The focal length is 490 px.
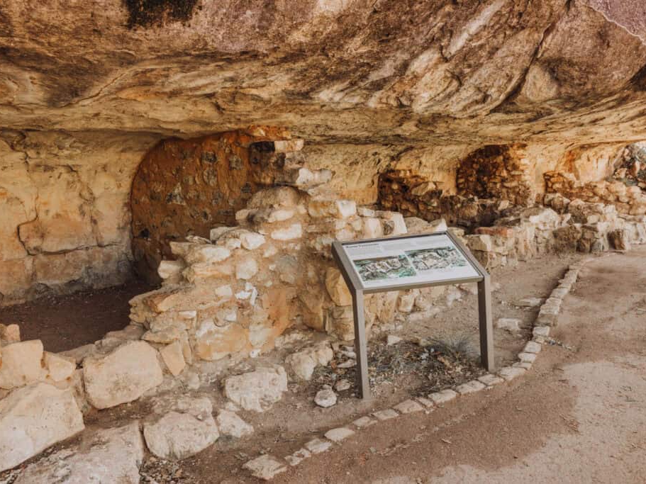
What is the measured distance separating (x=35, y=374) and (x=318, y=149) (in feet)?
13.2

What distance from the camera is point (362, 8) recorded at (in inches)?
105

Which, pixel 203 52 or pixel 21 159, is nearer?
pixel 203 52

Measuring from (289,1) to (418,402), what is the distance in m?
2.50

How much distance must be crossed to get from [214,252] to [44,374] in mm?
1299

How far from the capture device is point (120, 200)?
5626 mm

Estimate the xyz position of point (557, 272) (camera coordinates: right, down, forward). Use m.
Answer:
(2.89, 0.38, 6.10)

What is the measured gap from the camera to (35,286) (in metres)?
5.01

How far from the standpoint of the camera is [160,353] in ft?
10.5

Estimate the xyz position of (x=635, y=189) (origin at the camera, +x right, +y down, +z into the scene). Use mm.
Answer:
(6525, -1099, 10404)

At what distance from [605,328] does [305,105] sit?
316 centimetres

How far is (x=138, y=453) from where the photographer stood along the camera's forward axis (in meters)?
2.63

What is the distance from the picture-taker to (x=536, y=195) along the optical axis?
940 centimetres

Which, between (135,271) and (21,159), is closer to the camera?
(21,159)

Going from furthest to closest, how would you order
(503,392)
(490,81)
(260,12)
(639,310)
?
(639,310) → (490,81) → (503,392) → (260,12)

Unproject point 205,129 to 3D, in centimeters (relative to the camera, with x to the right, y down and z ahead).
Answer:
(-99, -95, 407)

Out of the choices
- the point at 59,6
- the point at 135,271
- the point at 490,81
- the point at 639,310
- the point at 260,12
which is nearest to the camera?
the point at 59,6

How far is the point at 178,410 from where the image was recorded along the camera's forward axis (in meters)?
2.96

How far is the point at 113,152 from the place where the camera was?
16.5ft

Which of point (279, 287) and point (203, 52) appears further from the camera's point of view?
point (279, 287)

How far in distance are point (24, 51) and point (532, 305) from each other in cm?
467

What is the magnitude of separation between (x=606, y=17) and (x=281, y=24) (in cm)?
234

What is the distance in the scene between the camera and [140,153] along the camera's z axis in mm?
5232
